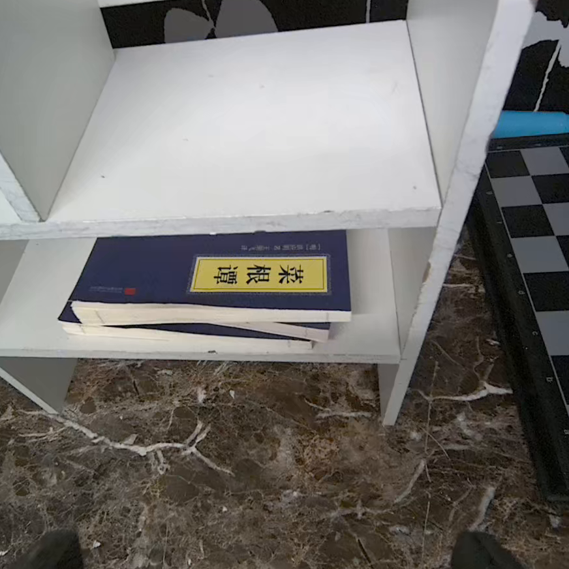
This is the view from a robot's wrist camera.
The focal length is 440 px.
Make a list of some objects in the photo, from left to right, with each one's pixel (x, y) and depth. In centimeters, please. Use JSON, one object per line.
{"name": "dark blue book", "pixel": [222, 338], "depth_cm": 30.8}
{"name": "dark blue book", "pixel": [303, 277], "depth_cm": 29.2}
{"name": "dark blue book", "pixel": [312, 331], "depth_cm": 29.0}

